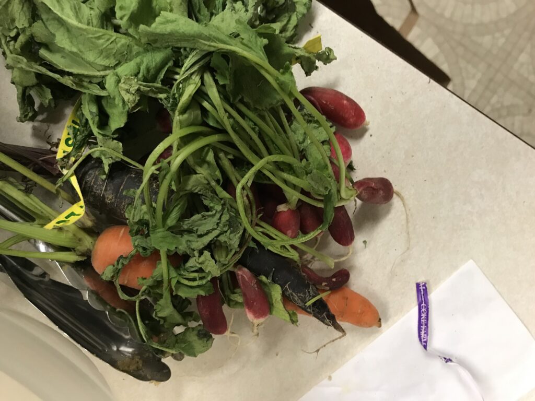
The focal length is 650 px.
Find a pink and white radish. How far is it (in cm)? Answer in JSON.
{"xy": [253, 297], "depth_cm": 54.9}
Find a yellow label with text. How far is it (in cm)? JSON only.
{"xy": [61, 153], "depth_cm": 54.7}
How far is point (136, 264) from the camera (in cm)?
55.2
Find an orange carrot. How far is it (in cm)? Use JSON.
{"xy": [346, 308], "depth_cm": 60.0}
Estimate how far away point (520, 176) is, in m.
0.62
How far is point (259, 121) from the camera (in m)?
0.50
